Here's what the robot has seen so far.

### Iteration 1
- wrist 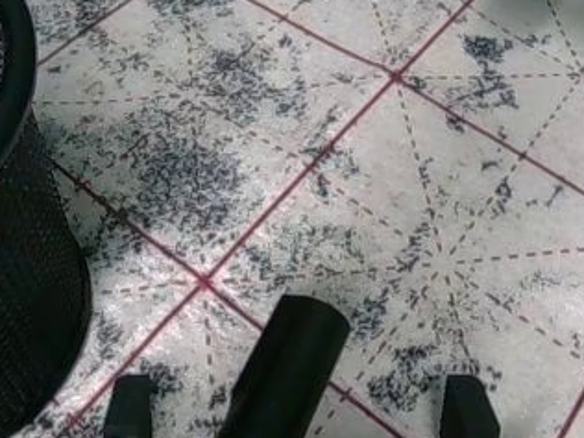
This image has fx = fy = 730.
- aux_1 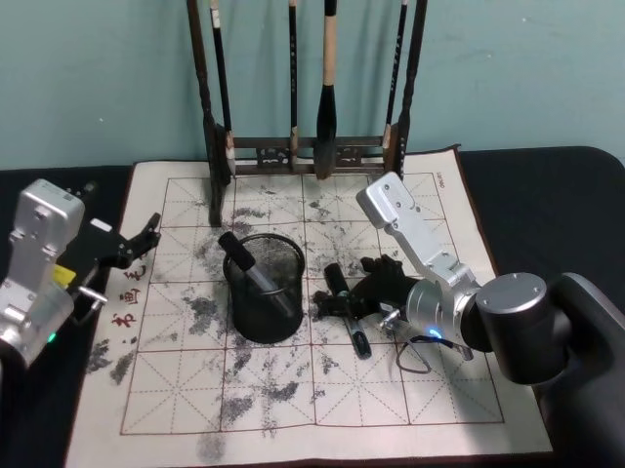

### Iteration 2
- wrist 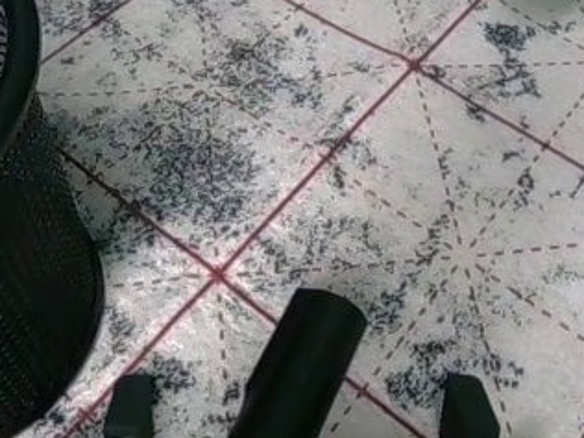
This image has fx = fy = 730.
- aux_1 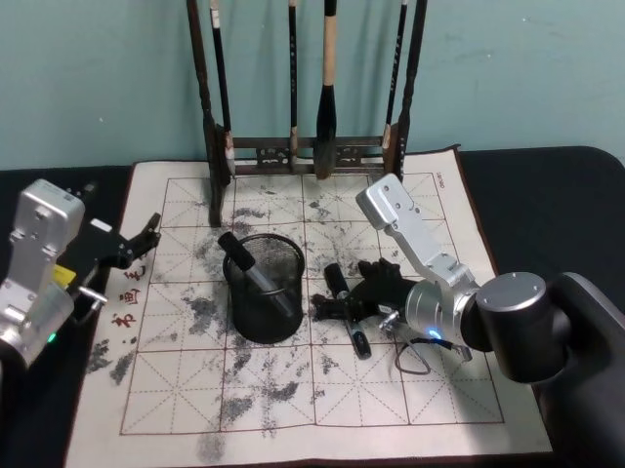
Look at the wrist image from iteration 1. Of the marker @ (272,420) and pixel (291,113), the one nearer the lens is the marker @ (272,420).
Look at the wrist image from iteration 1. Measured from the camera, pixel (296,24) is 26.1 centimetres away.
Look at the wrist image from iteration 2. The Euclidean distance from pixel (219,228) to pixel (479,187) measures 7.9 centimetres.
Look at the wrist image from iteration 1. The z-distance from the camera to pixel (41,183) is 14.6 centimetres.
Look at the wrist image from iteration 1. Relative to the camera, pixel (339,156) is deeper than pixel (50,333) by 6.1 centimetres.
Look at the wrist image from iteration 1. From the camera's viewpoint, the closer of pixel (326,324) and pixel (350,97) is pixel (326,324).
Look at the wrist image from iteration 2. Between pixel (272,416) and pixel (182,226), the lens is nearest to pixel (272,416).
